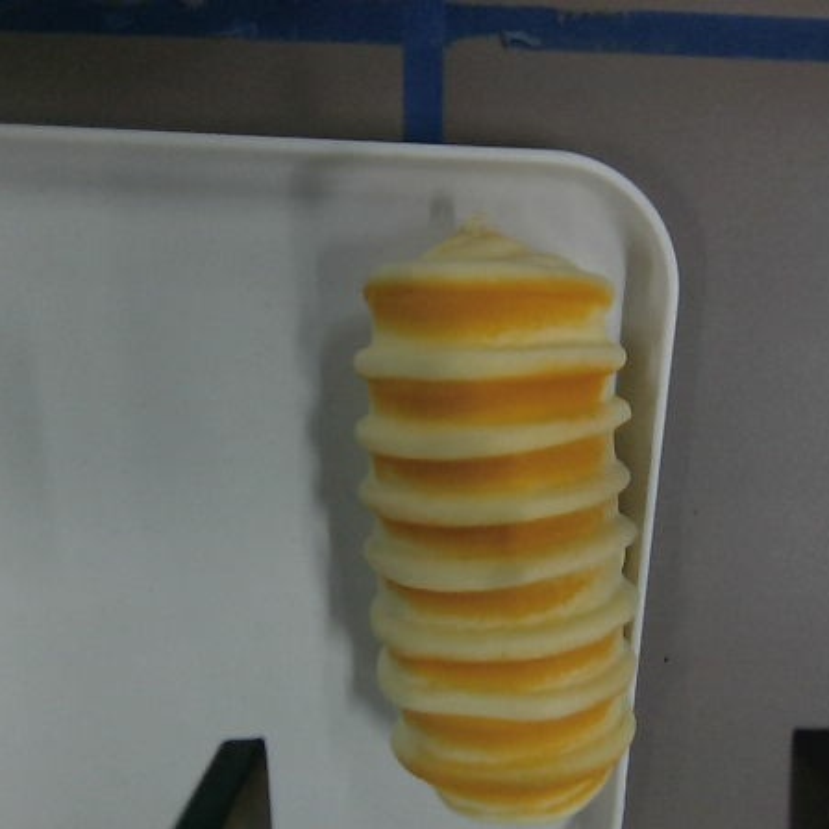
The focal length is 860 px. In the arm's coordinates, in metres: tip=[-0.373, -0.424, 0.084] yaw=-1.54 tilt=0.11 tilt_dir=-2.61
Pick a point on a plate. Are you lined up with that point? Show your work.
Plate: pixel (117, 578)
Going straight down, the gripper lands at: (503, 661)
Offset right in the picture ≈ -0.103 m
Offset up in the picture ≈ 0.006 m
Picture right, in the arm's axes = (cos(yaw), sin(yaw)) = (cos(-1.54), sin(-1.54)) = (0.031, -1.000)
Picture up, in the arm's axes = (-sin(yaw), cos(yaw)) = (1.000, 0.031)
Move = offset right * picture right + offset up * picture up = -0.103 * (0.031, -1.000) + 0.006 * (1.000, 0.031) = (0.003, 0.103) m
Target = tip + move = (-0.373, -0.424) + (0.003, 0.103) = (-0.370, -0.321) m
Length of the move = sqrt(0.003^2 + 0.103^2) = 0.103 m
Lined up (within 0.02 m)? 0.103 >= 0.02, so no
